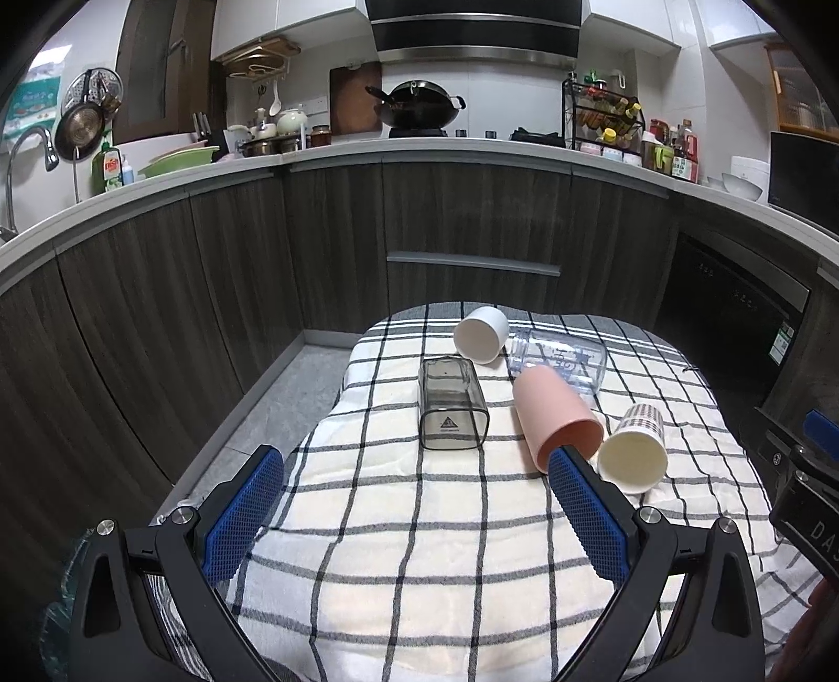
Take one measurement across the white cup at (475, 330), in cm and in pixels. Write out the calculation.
Real size: about 6.6 cm
Opposite edges: (460, 321), (503, 346)
Size in pixels = sqrt((503 - 460)^2 + (346 - 321)^2) = 50 px
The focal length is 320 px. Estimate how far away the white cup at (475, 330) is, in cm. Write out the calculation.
Distance from the camera = focal length * real size / size in pixels = 320 * 6.6 / 50 = 42.2 cm
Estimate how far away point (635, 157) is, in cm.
87.3
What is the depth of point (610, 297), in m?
0.968
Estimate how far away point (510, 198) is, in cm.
87.9
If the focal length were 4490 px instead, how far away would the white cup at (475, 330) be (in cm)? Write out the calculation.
Distance from the camera = focal length * real size / size in pixels = 4490 * 6.6 / 50 = 592.7 cm
